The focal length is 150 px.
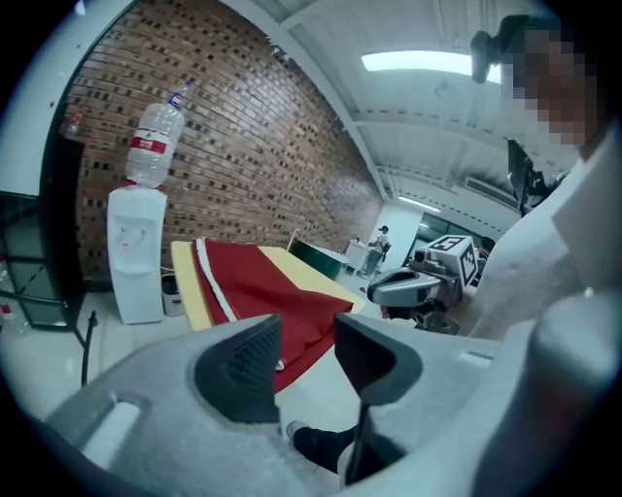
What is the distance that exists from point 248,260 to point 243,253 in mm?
60

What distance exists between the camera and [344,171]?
2.311 m

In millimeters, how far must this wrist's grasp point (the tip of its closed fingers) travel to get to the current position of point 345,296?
542

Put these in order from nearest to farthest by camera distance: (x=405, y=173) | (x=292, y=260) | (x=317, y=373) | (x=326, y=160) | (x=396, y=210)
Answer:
(x=292, y=260)
(x=317, y=373)
(x=326, y=160)
(x=405, y=173)
(x=396, y=210)

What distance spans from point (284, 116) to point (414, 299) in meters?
1.705

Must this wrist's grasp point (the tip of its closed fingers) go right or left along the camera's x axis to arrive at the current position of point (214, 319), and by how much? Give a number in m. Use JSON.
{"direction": "left", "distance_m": 0.202}

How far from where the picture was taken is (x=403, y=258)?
3794mm

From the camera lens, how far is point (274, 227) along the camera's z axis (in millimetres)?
1692

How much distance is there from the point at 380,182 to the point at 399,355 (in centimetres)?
430.7

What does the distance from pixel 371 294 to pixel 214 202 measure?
1319mm

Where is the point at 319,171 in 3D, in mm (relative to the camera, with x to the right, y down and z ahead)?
(114, -976, 1860)

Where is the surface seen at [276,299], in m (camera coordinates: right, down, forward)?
(-0.088, 0.144, 0.360)

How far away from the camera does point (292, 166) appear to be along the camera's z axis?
150.8 cm

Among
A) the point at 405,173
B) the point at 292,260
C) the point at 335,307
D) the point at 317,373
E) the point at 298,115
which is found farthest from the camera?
the point at 405,173

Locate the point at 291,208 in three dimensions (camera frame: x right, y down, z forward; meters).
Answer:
(-0.240, -0.435, 1.757)

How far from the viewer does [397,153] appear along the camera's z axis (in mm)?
2573

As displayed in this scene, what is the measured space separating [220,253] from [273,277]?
0.737 ft

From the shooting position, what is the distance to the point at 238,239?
1.390 metres

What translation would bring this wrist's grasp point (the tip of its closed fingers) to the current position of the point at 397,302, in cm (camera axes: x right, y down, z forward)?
(10.5, 2.3, 5.8)

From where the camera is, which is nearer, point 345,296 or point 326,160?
point 345,296

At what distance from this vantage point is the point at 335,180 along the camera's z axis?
7.283 feet

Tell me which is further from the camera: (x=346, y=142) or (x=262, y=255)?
(x=346, y=142)

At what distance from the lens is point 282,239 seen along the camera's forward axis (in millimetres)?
1865

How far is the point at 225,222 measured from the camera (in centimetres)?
122.6

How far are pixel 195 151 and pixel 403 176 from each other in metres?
3.789

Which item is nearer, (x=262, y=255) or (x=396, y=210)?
(x=262, y=255)

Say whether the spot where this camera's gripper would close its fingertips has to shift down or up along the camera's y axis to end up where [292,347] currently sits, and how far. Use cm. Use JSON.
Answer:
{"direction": "down", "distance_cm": 14.8}
